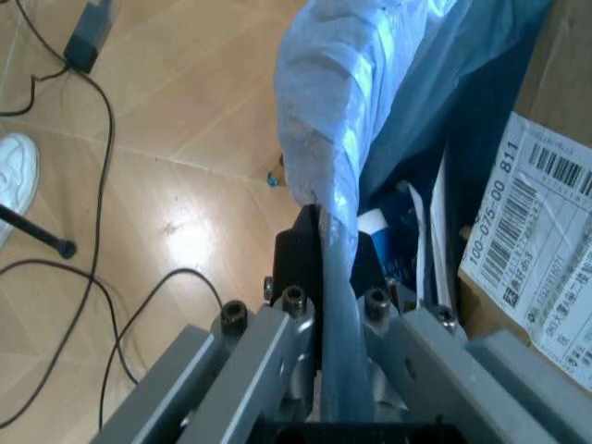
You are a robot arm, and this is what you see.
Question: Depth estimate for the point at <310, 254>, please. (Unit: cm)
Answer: 10.4 cm

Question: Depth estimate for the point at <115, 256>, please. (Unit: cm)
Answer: 69.6 cm

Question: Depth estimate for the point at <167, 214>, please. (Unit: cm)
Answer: 74.1 cm

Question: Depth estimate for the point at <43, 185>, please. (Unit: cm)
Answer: 66.8 cm

